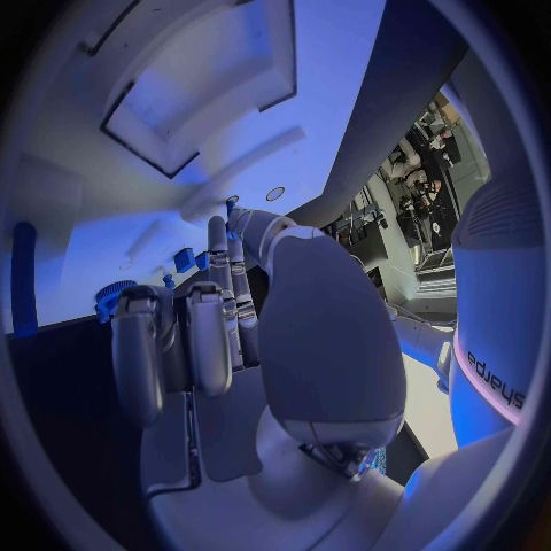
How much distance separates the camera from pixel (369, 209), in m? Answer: 1.179
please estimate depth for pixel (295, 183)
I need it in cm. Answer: 16.8
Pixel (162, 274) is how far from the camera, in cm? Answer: 19.2
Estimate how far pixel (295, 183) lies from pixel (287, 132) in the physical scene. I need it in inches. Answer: 3.0
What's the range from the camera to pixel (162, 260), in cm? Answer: 15.5
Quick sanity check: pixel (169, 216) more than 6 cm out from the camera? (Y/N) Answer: Y
